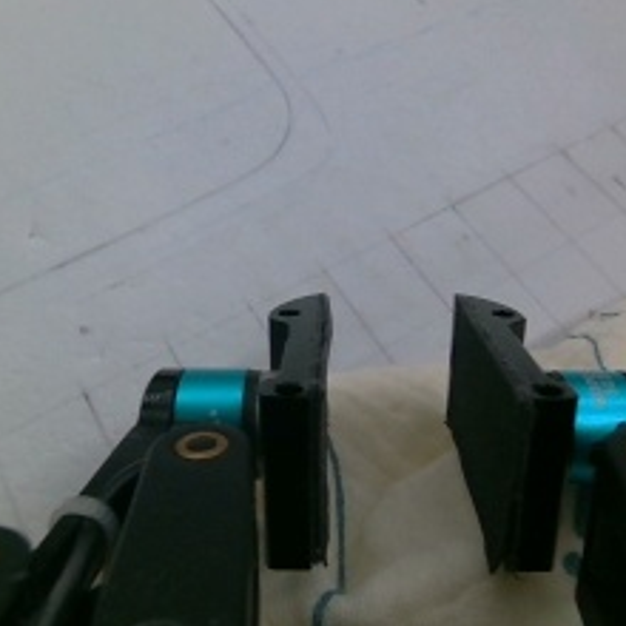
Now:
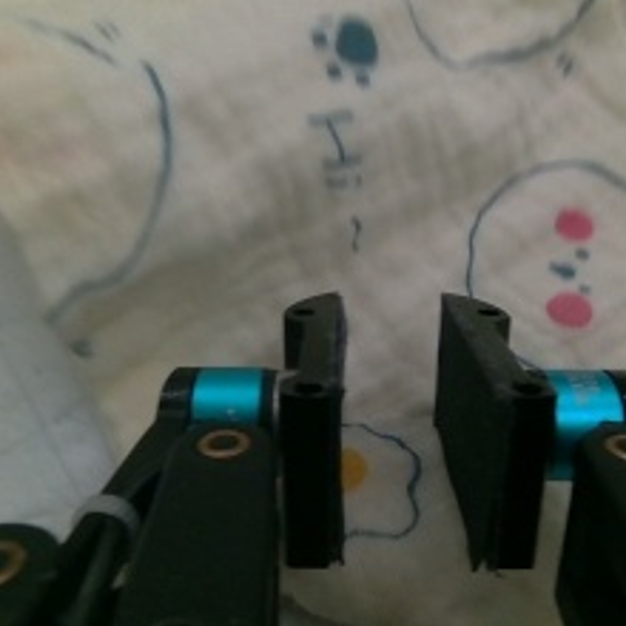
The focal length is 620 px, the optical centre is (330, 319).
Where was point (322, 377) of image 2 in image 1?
on the gripper
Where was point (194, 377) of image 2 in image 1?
on the gripper
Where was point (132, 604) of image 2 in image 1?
on the gripper
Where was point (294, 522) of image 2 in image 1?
on the gripper
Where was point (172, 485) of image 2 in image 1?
on the gripper
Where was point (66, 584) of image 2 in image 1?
on the gripper
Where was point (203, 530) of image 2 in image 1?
on the gripper
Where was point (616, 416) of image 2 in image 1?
on the gripper
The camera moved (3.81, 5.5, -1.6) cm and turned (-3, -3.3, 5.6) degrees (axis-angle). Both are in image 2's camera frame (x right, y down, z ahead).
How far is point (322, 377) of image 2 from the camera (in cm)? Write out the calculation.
Same point in image 1: it moves with the camera, so can't triangulate
Estimated depth: about 7.8 cm
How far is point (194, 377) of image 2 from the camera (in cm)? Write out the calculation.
Same point in image 1: it moves with the camera, so can't triangulate
Estimated depth: about 8.5 cm
